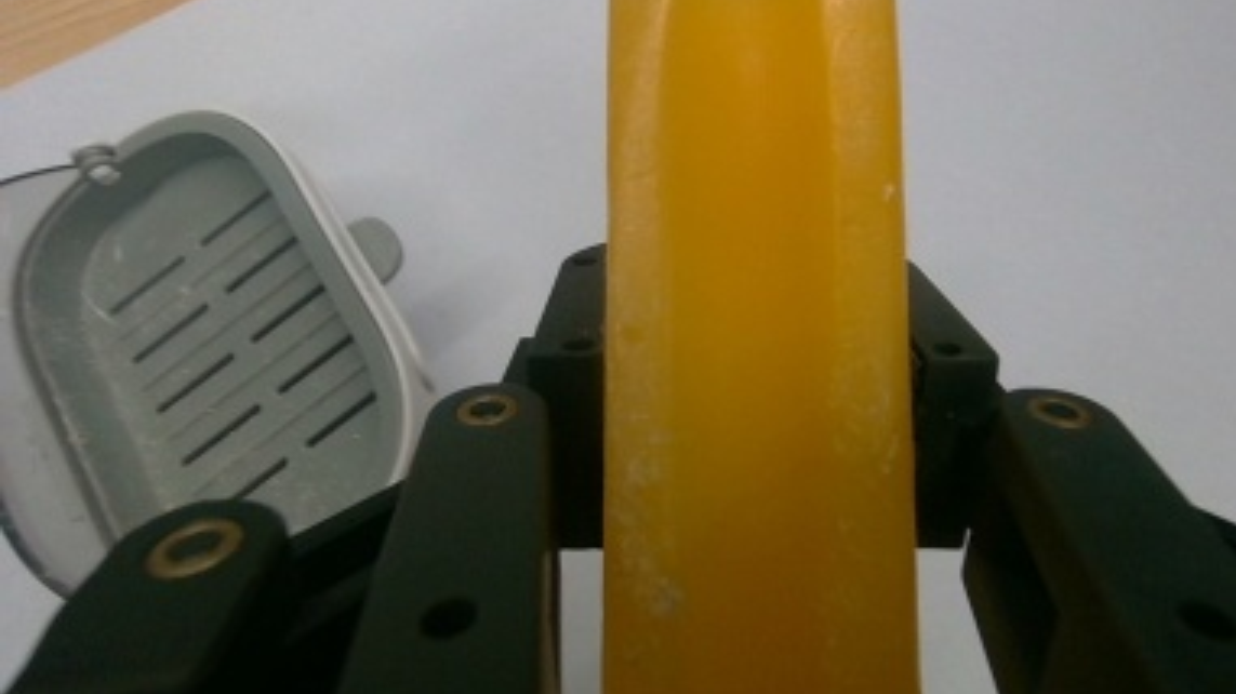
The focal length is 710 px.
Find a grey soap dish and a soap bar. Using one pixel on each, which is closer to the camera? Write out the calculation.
Grey soap dish: pixel (215, 348), depth ≈ 18.3 cm
Soap bar: pixel (760, 575), depth ≈ 6.7 cm
Comparison: 6.7 < 18.3
Answer: soap bar
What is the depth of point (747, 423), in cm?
6.9
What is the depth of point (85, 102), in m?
0.236
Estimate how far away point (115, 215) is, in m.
0.190
